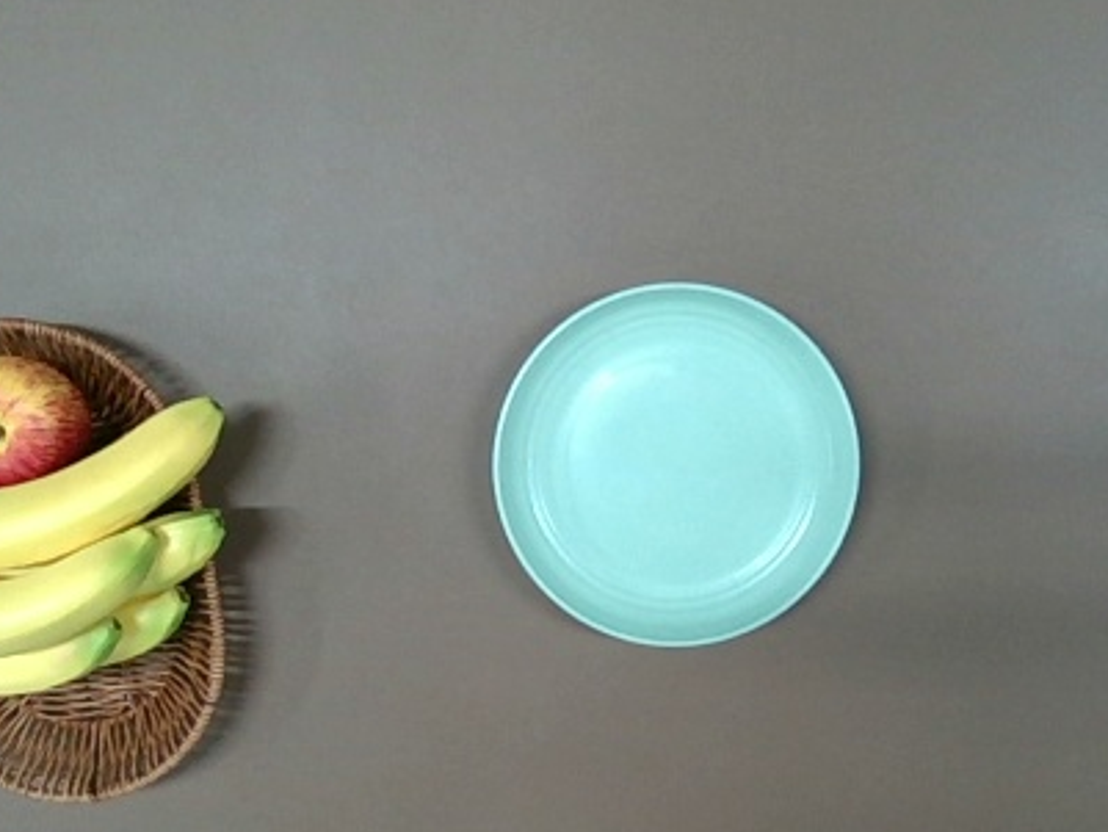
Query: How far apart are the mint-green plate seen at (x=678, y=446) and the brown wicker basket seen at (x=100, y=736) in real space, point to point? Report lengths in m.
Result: 0.385
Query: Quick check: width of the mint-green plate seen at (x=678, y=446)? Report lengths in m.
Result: 0.198
